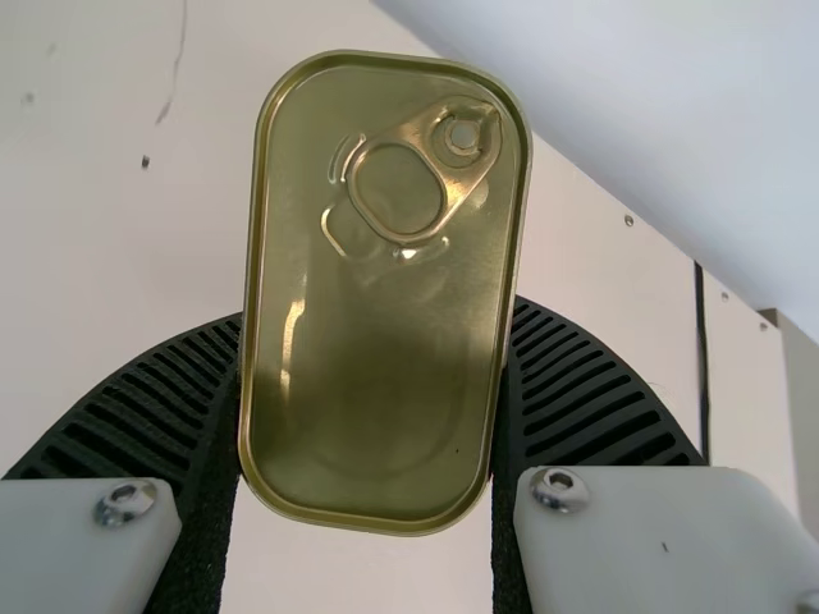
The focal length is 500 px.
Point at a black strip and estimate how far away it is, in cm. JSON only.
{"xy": [698, 269], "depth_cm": 70.4}
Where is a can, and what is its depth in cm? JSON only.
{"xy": [393, 159], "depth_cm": 9.6}
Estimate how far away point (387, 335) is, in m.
0.10
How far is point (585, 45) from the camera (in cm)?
47.6
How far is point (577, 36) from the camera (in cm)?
46.9
